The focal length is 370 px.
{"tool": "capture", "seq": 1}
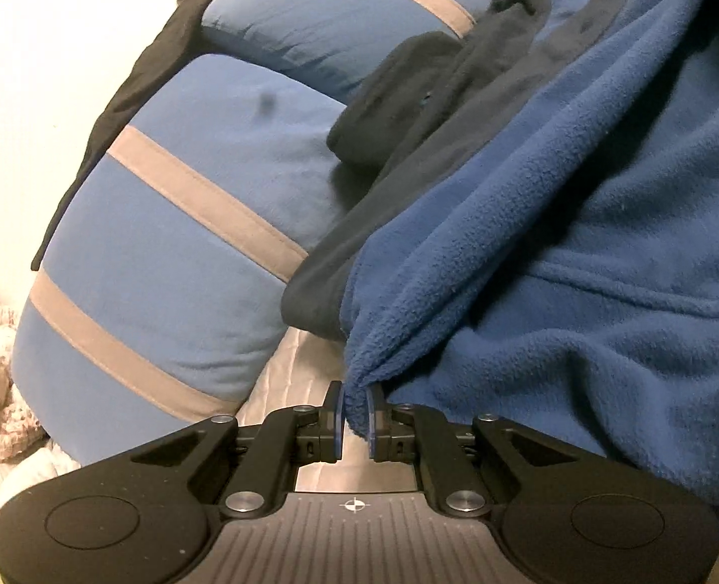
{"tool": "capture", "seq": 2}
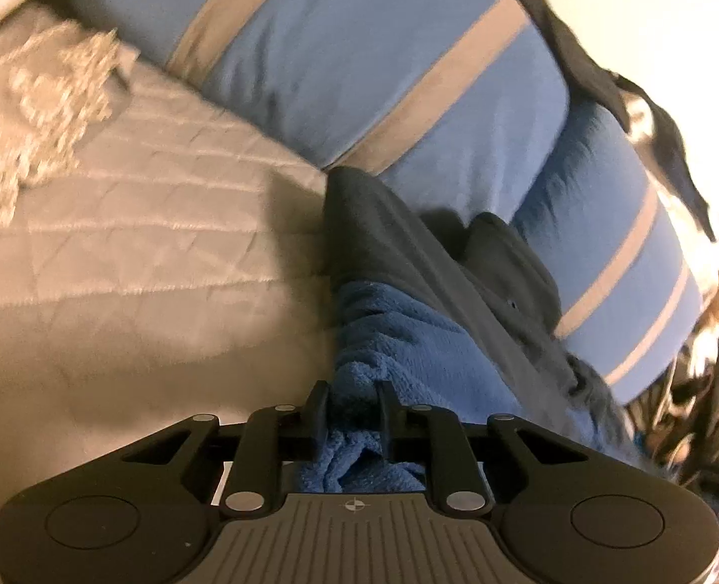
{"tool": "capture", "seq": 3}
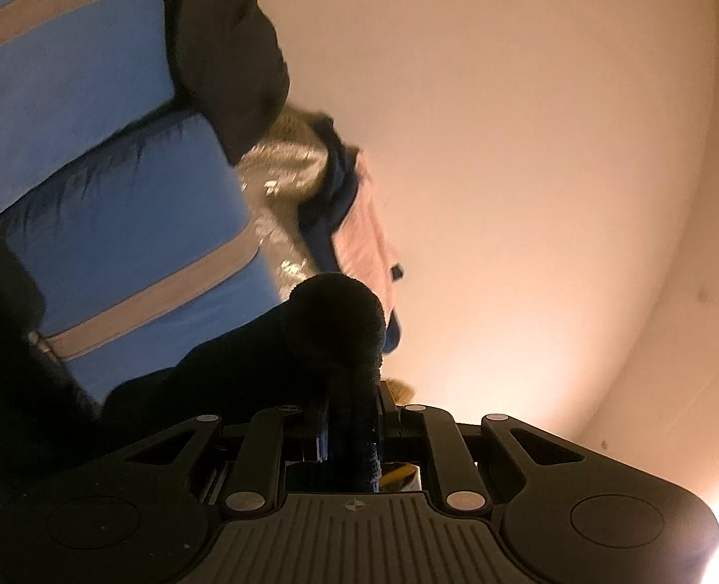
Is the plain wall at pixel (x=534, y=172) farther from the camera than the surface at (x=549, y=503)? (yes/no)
yes
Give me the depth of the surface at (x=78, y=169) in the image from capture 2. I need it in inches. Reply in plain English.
The camera is separated from the surface at (x=78, y=169) in the image from capture 2 by 6.2 inches.
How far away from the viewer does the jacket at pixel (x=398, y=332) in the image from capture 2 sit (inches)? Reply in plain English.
The estimated depth of the jacket at pixel (x=398, y=332) in the image from capture 2 from the camera is 7.0 inches.
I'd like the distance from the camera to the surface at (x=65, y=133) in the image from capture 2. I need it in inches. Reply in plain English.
The camera sees the surface at (x=65, y=133) in the image from capture 2 at a depth of 6.1 inches.
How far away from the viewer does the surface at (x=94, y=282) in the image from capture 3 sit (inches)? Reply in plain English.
The camera is separated from the surface at (x=94, y=282) in the image from capture 3 by 14.0 inches.
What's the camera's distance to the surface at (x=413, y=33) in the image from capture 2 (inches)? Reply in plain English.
In camera coordinates, the surface at (x=413, y=33) in the image from capture 2 has a depth of 10.9 inches.
